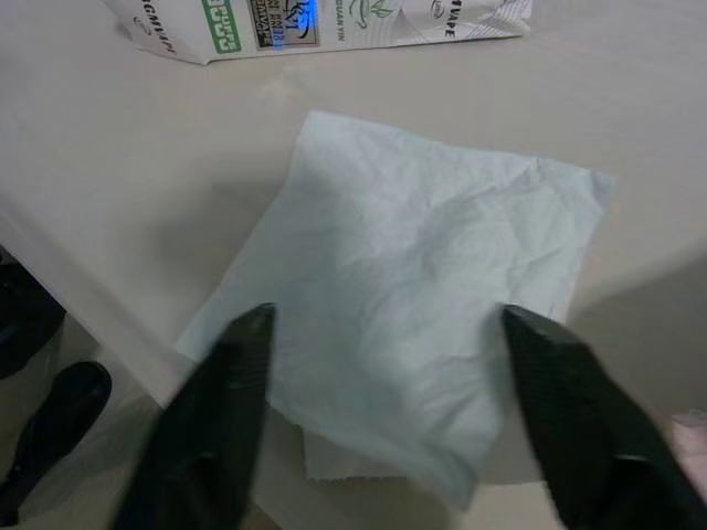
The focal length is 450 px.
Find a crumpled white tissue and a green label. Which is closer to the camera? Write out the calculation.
Crumpled white tissue: at (414, 303), depth ≈ 12.1 cm
Green label: at (221, 25), depth ≈ 16.9 cm
Comparison: 12.1 < 16.9
Closer: crumpled white tissue
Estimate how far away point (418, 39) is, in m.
0.18
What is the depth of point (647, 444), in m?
0.07
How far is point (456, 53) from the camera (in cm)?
17.8
